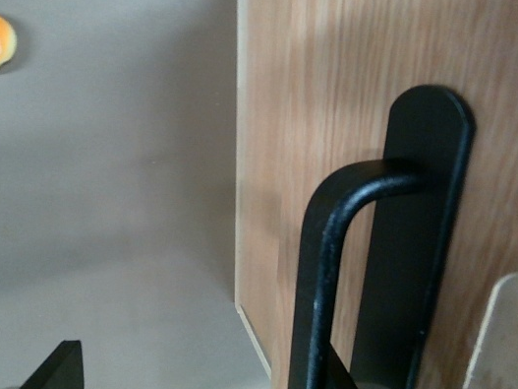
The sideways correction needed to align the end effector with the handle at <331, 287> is 46 mm right.
